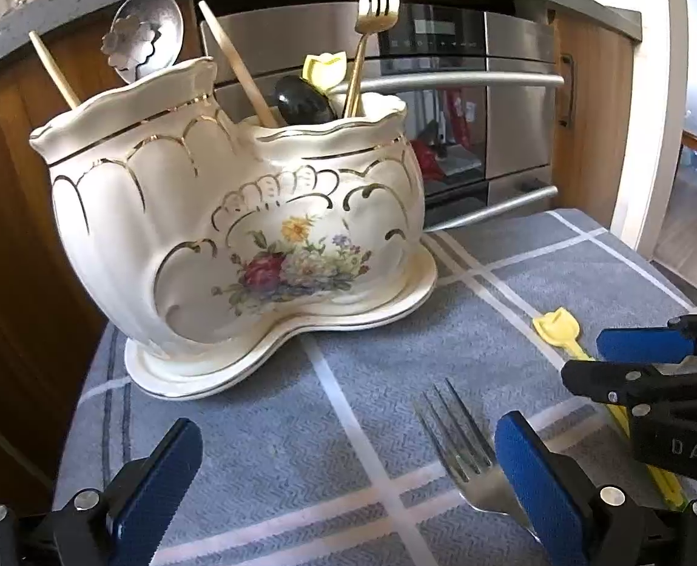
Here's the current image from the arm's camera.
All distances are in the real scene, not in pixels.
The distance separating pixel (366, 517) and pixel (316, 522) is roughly 2.0 cm.
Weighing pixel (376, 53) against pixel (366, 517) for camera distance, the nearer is pixel (366, 517).
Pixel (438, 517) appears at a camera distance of 12.0 cm.
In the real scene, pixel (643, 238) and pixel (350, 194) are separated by 117.7 cm, point to point.
